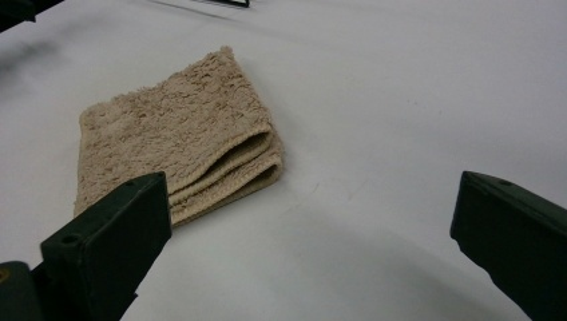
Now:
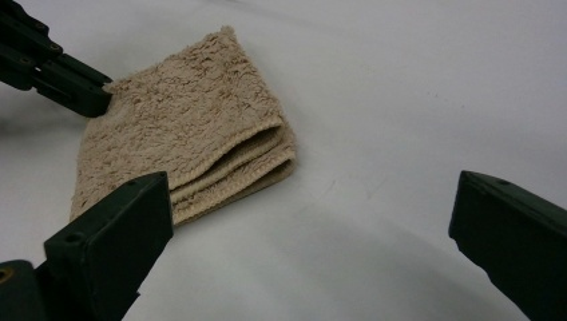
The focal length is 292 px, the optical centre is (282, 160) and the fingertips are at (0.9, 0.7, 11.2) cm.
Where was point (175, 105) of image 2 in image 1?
[174, 116]
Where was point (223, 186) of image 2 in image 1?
[215, 190]
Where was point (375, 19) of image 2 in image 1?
[361, 33]
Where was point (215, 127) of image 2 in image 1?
[211, 135]
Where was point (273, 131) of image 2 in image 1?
[262, 137]
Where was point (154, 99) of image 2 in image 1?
[157, 114]
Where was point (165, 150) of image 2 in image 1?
[163, 156]
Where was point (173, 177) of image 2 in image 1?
[171, 182]
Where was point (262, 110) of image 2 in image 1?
[253, 117]
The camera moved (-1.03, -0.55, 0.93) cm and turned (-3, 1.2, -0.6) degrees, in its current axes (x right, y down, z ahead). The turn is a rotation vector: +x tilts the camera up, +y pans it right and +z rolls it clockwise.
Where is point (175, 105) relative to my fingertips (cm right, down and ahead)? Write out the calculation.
Same point in image 1: (174, 116)
Lens distortion: small
With the camera's turn undone = (174, 116) rotated by (3, -1.2, 0.6) degrees = (166, 99)
Shift in x = 166 - 175 = -9 px, too small to triangulate
Estimated depth ≈ 18.4 cm
Right of the camera = (x - centre x) × depth / focal length = (175 - 282) × 18.4 / 292 = -6.7 cm
Down from the camera = (y - centre y) × depth / focal length = (105 - 160) × 18.4 / 292 = -3.5 cm
From the fingertips = (right, down, depth) - fingertips = (-6.7, -3.5, 18.4) - (0.9, 0.7, 11.2) = (-7.6, -4.2, 7.2) cm
Between the fingers? no
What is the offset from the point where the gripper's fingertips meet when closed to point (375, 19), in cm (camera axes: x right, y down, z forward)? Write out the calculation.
Same point in image 1: (361, 33)
Lens distortion: small
With the camera's turn undone = (361, 33) rotated by (3, -1.2, 0.6) degrees = (358, 16)
Shift in x = 358 - 375 = -17 px
Pixels from centre = 358 - 282 = 76 px
Depth = (focal length × move right - pixels from centre × move ahead) / shift = (292 × (-1.03) - 76 × 0.93) / (-17) = (-300.76 - 70.68) / (-17) = -371.44 / (-17) = 21.8 cm
Right of the camera = (x - centre x) × depth / focal length = (375 - 282) × 21.8 / 292 = 6.9 cm
Down from the camera = (y - centre y) × depth / focal length = (19 - 160) × 21.8 / 292 = -10.5 cm
From the fingertips = (right, down, depth) - fingertips = (6.9, -10.5, 21.8) - (0.9, 0.7, 11.2) = (6.0, -11.2, 10.6) cm
Between the fingers? no
